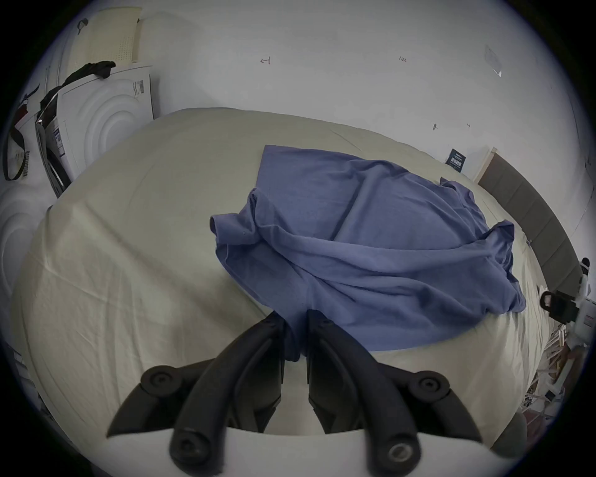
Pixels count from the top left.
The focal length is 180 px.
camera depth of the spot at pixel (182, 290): 4.9 in
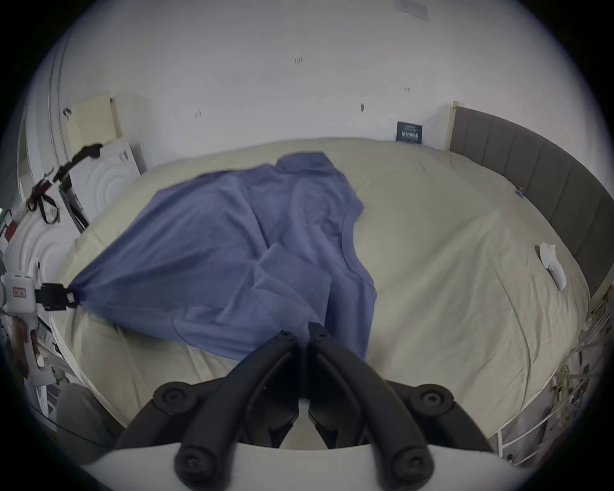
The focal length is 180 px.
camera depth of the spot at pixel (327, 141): 30.5 in
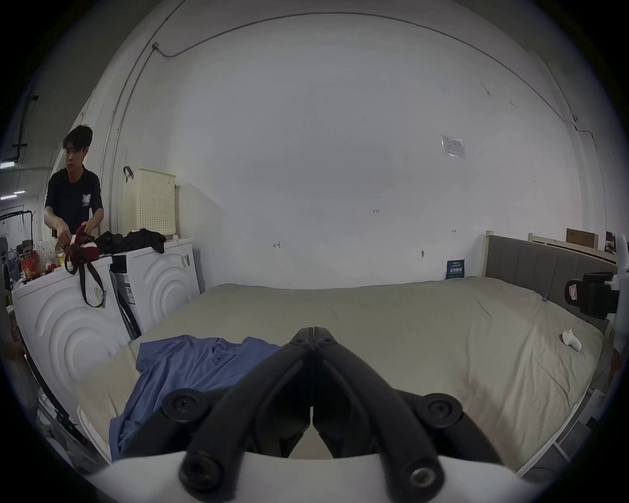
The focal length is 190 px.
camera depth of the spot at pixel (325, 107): 39.5 in
